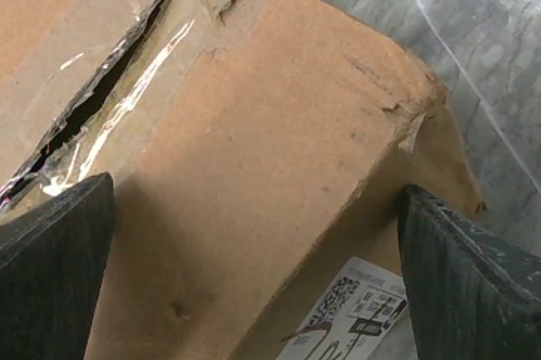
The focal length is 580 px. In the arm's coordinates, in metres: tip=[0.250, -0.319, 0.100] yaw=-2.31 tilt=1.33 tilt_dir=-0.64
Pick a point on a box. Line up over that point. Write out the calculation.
Box: at (259, 125)
Where the gripper would land: (255, 194)
Gap right in the image: about 0.006 m
Gap up in the image: about 0.013 m
Image right, in the arm's axes = (cos(yaw), sin(yaw)) = (cos(-2.31), sin(-2.31)) = (-0.674, -0.739)
Image up, in the arm's axes = (-sin(yaw), cos(yaw)) = (0.739, -0.674)
Move = gap right * image right + gap up * image up = 0.006 * (-0.674, -0.739) + 0.013 * (0.739, -0.674) = (0.006, -0.013) m
New position = tip + move = (0.250, -0.319) + (0.006, -0.013) = (0.256, -0.332) m
Length of the move = sqrt(0.006^2 + (-0.013)^2) = 0.014 m
Lined up to begin with (within 0.02 m)? 0.014 < 0.02, so yes
